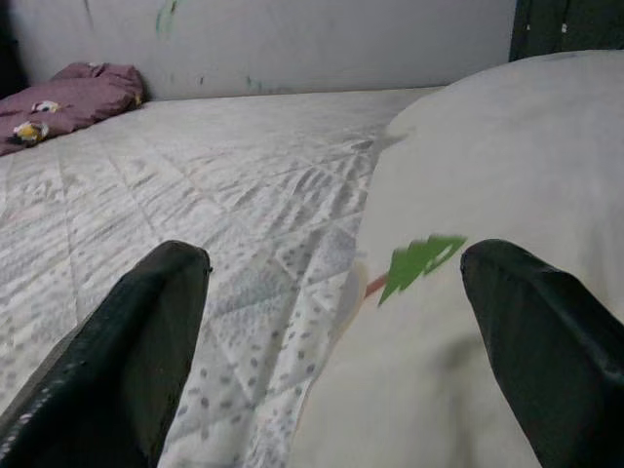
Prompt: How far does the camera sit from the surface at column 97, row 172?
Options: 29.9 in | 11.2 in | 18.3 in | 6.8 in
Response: 29.9 in

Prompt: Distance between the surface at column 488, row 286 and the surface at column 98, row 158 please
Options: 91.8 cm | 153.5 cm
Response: 91.8 cm

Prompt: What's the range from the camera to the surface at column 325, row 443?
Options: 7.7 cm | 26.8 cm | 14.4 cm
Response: 14.4 cm

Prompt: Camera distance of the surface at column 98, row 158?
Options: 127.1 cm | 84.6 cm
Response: 84.6 cm

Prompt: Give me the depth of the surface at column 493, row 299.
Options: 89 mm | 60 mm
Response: 89 mm

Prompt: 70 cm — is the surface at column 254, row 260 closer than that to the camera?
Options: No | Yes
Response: Yes

